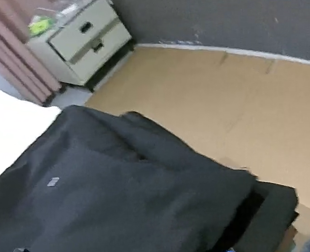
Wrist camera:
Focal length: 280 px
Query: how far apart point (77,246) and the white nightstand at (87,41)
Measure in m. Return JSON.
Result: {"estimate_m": 1.349}
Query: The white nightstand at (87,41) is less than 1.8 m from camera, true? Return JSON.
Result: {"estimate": true}
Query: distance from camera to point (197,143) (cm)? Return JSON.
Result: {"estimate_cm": 92.2}
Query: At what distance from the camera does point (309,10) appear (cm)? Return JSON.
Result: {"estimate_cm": 79.0}
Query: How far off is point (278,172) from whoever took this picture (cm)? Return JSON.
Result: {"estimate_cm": 71.2}
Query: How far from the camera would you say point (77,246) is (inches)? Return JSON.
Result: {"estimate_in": 8.4}
